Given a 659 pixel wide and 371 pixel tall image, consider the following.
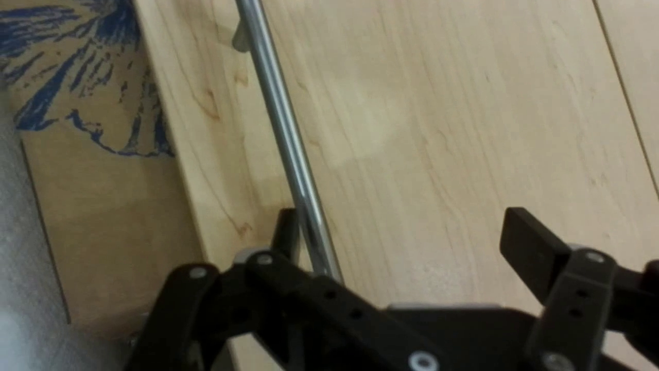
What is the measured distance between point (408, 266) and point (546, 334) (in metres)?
0.134

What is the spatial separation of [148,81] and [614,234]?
0.348 metres

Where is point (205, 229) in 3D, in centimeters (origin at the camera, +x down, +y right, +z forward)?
(1.9, -5.7, 17.0)

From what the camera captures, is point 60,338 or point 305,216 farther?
point 60,338

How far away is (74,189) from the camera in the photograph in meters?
0.175

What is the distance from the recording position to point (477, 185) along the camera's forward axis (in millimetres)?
243

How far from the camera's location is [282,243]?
127 millimetres

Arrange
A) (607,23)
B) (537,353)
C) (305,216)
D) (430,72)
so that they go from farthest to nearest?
1. (607,23)
2. (430,72)
3. (305,216)
4. (537,353)

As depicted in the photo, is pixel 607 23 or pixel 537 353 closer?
pixel 537 353

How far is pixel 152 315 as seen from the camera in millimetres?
91

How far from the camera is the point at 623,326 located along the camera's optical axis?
11.5 centimetres

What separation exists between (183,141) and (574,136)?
28.7cm

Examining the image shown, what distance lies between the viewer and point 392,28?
0.234m

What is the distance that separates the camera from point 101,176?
179mm

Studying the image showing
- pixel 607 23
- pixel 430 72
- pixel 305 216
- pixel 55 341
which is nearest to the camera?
pixel 305 216

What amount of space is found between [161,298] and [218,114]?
105mm

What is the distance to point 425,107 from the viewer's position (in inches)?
9.24

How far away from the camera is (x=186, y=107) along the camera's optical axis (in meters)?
0.175

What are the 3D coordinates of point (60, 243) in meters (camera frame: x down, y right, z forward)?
(0.026, -0.122, 0.170)

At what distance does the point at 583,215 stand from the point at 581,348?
0.255 meters

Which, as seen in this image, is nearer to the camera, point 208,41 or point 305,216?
point 305,216

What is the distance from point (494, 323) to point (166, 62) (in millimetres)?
170

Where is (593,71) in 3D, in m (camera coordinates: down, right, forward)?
(-0.098, 0.224, 0.322)
